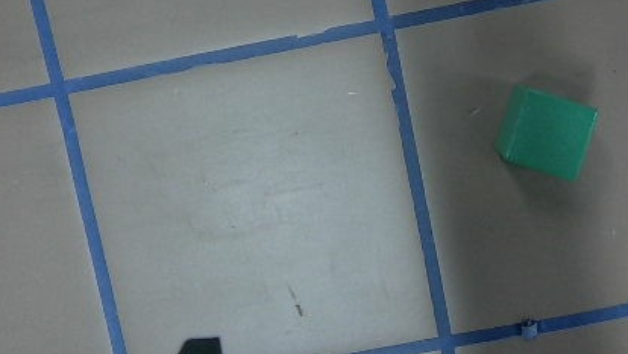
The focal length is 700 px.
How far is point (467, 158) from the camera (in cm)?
50.5
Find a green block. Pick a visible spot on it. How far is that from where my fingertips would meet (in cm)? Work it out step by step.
Where the fingertips would meet: at (431, 349), depth ≈ 16.0 cm
Green block: at (546, 128), depth ≈ 45.1 cm
Forward = object depth − fingertip depth = 45.1 − 16.0 = 29.1 cm
Right of the fingertips ≈ 9.6 cm
Down from the fingertips ≈ -3.7 cm
Distance = √(forward² + right² + down²) = √(29.1² + 9.6² + (-3.7)²) = 30.9 cm
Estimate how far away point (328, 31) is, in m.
0.498
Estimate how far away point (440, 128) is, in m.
0.503
